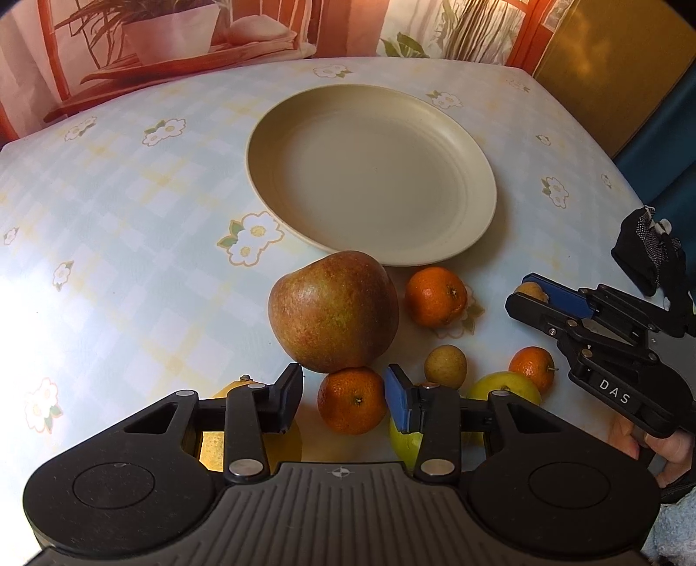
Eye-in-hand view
nearest pick (the spot at pixel (339, 18), the spot at pixel (557, 164)): spot at pixel (557, 164)
nearest pick (the spot at pixel (185, 98), the spot at pixel (204, 373)): spot at pixel (204, 373)
nearest pick (the spot at pixel (145, 112), the spot at pixel (527, 89)): spot at pixel (145, 112)
